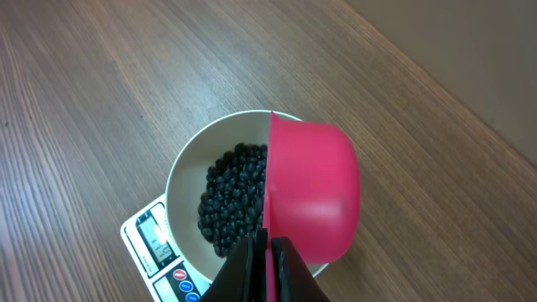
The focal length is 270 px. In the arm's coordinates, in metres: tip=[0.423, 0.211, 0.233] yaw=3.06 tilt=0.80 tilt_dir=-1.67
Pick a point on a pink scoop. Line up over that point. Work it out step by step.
Pink scoop: pixel (303, 219)
Spot straight below the gripper: (265, 250)
Gap right in the picture ≈ 0.018 m
Gap up in the picture ≈ 0.015 m
Picture right, in the arm's axes = (cos(yaw), sin(yaw)) = (cos(3.06), sin(3.06)) = (-0.997, 0.082)
Picture up, in the arm's axes = (-sin(yaw), cos(yaw)) = (-0.082, -0.997)
Move = gap right * picture right + gap up * picture up = 0.018 * (-0.997, 0.082) + 0.015 * (-0.082, -0.997) = (-0.019, -0.013) m
Target = tip + move = (0.423, 0.211) + (-0.019, -0.013) = (0.404, 0.198) m
Distance to move = sqrt((-0.019)^2 + (-0.013)^2) = 0.023 m
Lined up before moving (within 0.02 m)? 0.023 >= 0.02, so no
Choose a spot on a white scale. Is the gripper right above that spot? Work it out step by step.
White scale: pixel (176, 284)
Spot straight below the gripper: (265, 250)
Gap right in the picture ≈ -0.094 m
Gap up in the picture ≈ -0.033 m
Picture right, in the arm's axes = (cos(yaw), sin(yaw)) = (cos(3.06), sin(3.06)) = (-0.997, 0.082)
Picture up, in the arm's axes = (-sin(yaw), cos(yaw)) = (-0.082, -0.997)
Move = gap right * picture right + gap up * picture up = -0.094 * (-0.997, 0.082) + (-0.033) * (-0.082, -0.997) = (0.096, 0.025) m
Target = tip + move = (0.423, 0.211) + (0.096, 0.025) = (0.519, 0.236) m
Distance to move = sqrt(0.096^2 + 0.025^2) = 0.099 m
Lined up (within 0.02 m)? 0.099 >= 0.02, so no
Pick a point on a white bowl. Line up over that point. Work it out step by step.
White bowl: pixel (241, 127)
Spot straight below the gripper: (265, 250)
Gap right in the picture ≈ -0.024 m
Gap up in the picture ≈ 0.125 m
Picture right, in the arm's axes = (cos(yaw), sin(yaw)) = (cos(3.06), sin(3.06)) = (-0.997, 0.082)
Picture up, in the arm's axes = (-sin(yaw), cos(yaw)) = (-0.082, -0.997)
Move = gap right * picture right + gap up * picture up = -0.024 * (-0.997, 0.082) + 0.125 * (-0.082, -0.997) = (0.014, -0.127) m
Target = tip + move = (0.423, 0.211) + (0.014, -0.127) = (0.437, 0.084) m
Distance to move = sqrt(0.014^2 + (-0.127)^2) = 0.128 m
Lined up before moving (within 0.02 m)? 0.128 >= 0.02, so no
